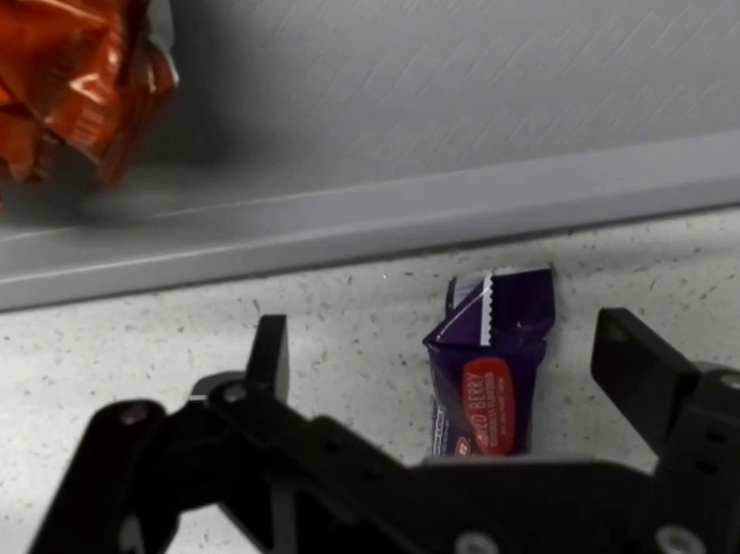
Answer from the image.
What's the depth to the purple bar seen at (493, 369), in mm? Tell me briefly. The purple bar seen at (493, 369) has a depth from the camera of 200mm.
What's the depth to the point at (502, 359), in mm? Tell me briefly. The point at (502, 359) has a depth from the camera of 200mm.
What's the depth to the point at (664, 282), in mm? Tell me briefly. The point at (664, 282) has a depth from the camera of 219mm.
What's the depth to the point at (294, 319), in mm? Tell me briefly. The point at (294, 319) has a depth from the camera of 212mm.
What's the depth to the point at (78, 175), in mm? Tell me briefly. The point at (78, 175) has a depth from the camera of 184mm.
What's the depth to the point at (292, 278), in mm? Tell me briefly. The point at (292, 278) has a depth from the camera of 207mm.
